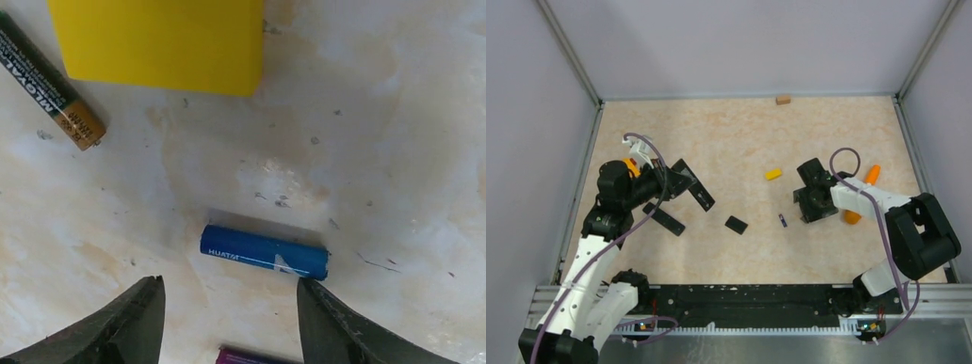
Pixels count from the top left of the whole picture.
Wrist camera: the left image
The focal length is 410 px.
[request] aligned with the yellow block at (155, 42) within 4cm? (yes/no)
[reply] no
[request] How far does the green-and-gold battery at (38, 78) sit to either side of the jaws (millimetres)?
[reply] left by 53mm
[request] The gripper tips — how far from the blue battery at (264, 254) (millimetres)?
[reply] approx. 21mm
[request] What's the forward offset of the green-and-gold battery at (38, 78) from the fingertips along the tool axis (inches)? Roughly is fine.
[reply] approx. 1in
